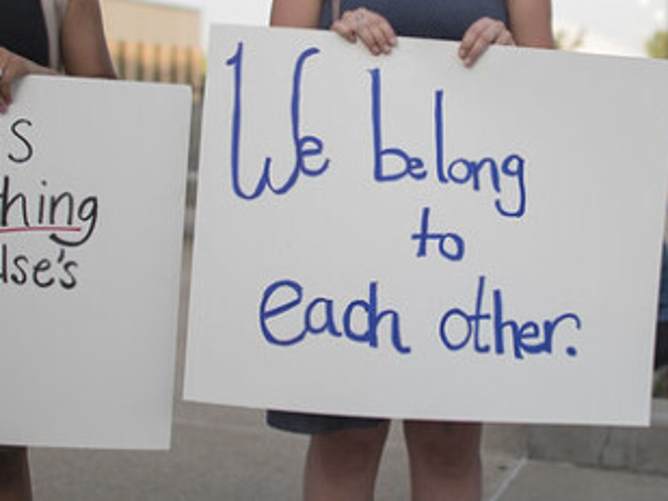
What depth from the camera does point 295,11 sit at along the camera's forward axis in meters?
2.33

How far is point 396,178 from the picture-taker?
7.12 feet

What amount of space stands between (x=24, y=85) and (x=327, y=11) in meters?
0.54

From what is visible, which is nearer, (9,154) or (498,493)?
(9,154)

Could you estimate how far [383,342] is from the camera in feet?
7.17

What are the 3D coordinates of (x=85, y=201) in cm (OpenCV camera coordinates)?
(-43, -9, 225)

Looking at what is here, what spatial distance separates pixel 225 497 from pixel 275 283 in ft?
5.60

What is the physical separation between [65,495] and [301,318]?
1.81 m

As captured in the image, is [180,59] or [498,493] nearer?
[498,493]

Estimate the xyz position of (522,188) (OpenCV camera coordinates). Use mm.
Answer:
(320, -104, 2164)

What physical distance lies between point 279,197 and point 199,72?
19725mm

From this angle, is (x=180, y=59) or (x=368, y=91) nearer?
(x=368, y=91)

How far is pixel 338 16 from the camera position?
7.56 ft

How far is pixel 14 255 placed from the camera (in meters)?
2.28

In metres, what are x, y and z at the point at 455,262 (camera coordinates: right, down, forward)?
(0.21, 0.02, 2.18)

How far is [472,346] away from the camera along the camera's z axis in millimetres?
2178

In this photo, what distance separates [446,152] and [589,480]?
201cm

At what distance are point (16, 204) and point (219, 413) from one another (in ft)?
8.28

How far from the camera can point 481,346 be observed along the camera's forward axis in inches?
85.8

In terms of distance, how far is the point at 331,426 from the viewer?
226 centimetres

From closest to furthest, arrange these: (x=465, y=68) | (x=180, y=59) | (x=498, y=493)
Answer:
(x=465, y=68)
(x=498, y=493)
(x=180, y=59)

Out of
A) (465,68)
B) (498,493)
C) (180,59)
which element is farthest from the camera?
(180,59)

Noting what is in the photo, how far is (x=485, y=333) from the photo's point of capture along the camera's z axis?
2177 mm
